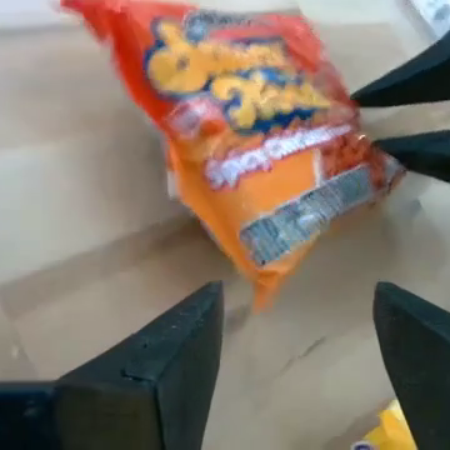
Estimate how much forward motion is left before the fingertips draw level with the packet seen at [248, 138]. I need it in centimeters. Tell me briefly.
It's 5.5 centimetres.
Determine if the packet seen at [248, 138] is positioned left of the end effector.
yes
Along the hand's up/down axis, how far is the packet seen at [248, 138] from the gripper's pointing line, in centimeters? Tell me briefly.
You need 3.6 centimetres up.
